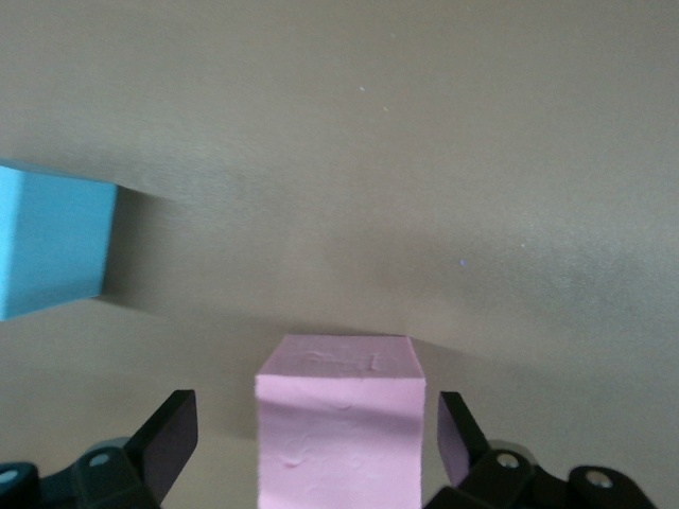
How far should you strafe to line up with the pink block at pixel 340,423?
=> right: 0.009 metres
